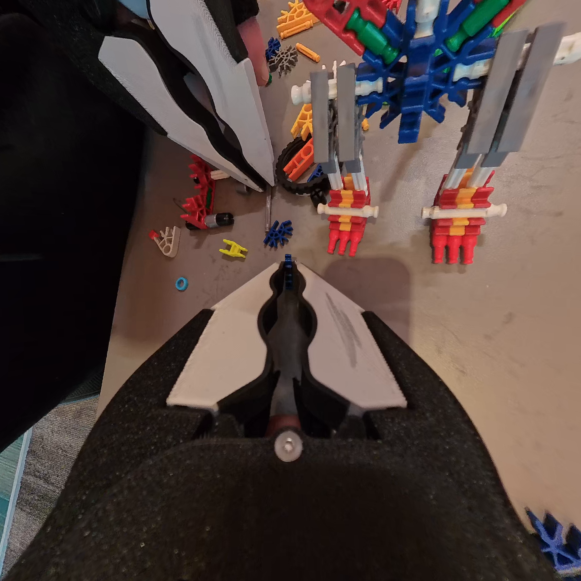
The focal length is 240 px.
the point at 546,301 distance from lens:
4.4 in
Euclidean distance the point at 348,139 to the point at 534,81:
2.0 in
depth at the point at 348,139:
3.6 in
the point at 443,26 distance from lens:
2.5 in
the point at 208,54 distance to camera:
4.4 in
